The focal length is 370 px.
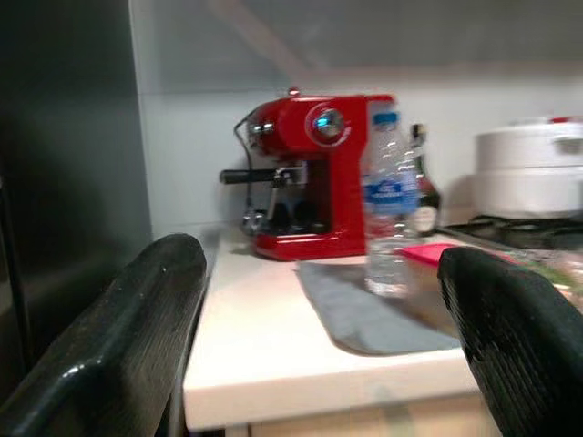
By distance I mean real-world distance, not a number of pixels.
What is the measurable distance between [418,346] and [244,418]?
0.15 m

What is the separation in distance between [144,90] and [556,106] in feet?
3.19

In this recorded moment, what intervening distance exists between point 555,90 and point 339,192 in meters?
0.68

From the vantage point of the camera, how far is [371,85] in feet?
2.77

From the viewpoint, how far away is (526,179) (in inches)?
25.92

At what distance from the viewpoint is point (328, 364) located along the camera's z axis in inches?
11.34

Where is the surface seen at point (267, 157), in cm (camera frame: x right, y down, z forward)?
(-5.1, -11.3, 67.1)

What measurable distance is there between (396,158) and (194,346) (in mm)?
277

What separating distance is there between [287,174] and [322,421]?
439mm

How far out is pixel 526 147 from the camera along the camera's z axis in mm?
654

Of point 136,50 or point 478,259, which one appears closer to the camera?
point 478,259

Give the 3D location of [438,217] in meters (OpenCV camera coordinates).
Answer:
(0.304, -0.005, 0.781)

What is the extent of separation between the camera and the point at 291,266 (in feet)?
1.91

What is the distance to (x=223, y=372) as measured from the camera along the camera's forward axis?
0.919ft

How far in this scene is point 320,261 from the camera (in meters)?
0.60

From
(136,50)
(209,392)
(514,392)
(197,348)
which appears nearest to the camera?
(514,392)

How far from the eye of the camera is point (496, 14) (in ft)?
2.79

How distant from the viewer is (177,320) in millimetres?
79

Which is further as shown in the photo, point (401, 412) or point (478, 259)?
point (401, 412)

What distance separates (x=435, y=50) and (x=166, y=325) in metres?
0.94

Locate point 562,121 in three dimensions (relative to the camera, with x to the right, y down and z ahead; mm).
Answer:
(489, -180, 669)

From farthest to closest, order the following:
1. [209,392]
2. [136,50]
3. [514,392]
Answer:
[136,50], [209,392], [514,392]

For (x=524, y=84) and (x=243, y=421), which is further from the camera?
(x=524, y=84)
